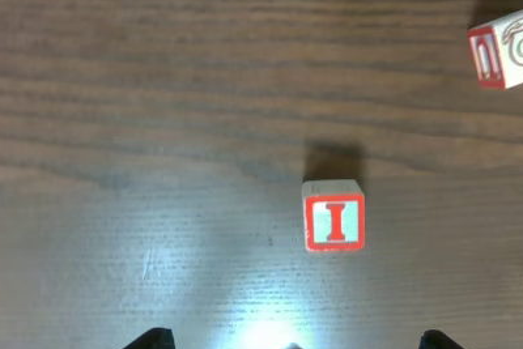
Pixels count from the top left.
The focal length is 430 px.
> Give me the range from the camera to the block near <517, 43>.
19.1 cm
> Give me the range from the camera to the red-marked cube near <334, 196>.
21.2 cm
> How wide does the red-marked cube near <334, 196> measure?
3.0 cm
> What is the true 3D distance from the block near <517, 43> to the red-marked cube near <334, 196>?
10.9 cm
